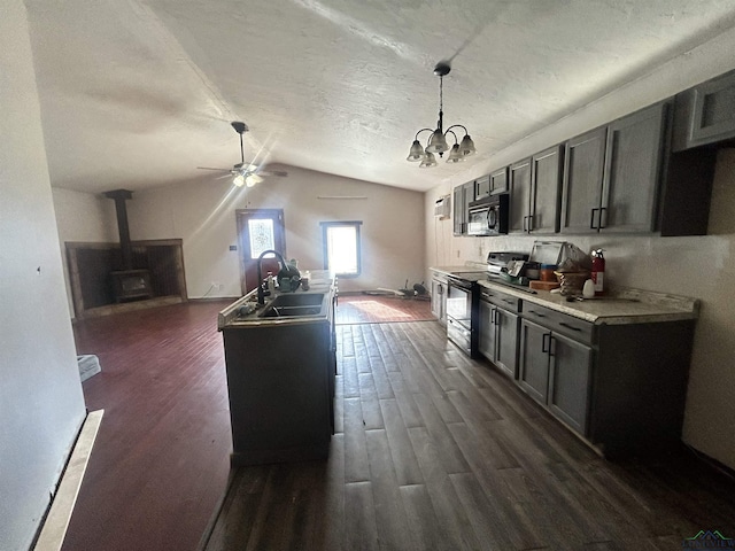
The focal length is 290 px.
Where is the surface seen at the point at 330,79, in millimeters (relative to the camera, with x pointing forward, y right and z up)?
(2498, -317, 1663)

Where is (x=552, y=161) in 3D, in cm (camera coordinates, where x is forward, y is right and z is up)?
(244, 154, 95)

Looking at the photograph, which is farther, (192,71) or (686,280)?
(192,71)

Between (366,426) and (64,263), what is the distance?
6290 millimetres

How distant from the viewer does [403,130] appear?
3.34 m

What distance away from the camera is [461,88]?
230 centimetres

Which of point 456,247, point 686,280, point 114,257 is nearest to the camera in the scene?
point 686,280

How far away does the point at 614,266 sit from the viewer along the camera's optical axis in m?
2.20

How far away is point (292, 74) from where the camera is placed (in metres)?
2.49

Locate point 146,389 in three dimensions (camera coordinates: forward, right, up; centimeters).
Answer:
(273, -205, -106)

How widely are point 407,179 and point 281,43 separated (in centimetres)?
412

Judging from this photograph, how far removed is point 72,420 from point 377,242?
5.68 m

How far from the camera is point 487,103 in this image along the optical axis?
2.51 metres

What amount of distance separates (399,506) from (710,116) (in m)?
2.44

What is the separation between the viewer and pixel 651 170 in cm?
166

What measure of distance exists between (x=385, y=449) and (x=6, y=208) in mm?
2541

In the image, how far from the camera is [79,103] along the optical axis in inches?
118

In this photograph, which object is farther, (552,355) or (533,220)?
(533,220)

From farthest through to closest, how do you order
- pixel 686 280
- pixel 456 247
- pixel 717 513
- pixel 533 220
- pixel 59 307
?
pixel 456 247
pixel 533 220
pixel 59 307
pixel 686 280
pixel 717 513

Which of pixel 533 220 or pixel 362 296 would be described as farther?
pixel 362 296

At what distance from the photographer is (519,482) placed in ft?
5.31

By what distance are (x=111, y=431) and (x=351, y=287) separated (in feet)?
17.0

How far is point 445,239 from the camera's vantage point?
5.61 m
